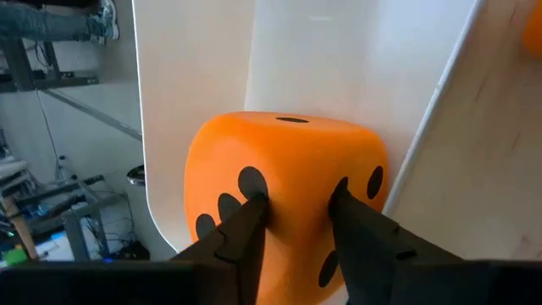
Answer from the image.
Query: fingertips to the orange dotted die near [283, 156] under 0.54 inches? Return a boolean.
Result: false
